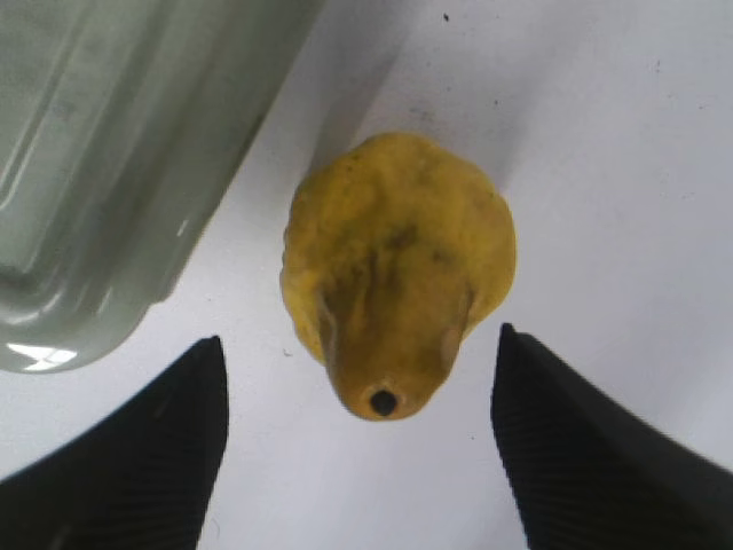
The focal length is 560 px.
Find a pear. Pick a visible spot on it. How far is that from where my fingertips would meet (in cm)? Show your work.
Where the fingertips would meet: pixel (363, 372), depth ≈ 12.1 cm
Pear: pixel (395, 262), depth ≈ 13.3 cm
Forward = object depth - fingertip depth = 13.3 - 12.1 = 1.2 cm
Right of the fingertips ≈ 0.7 cm
Down from the fingertips ≈ -2.3 cm
Total distance = √(forward² + right² + down²) = √(1.2² + 0.7² + (-2.3)²) = 2.7 cm
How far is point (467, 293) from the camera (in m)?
0.142
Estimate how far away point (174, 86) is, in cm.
17.0
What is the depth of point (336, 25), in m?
0.177
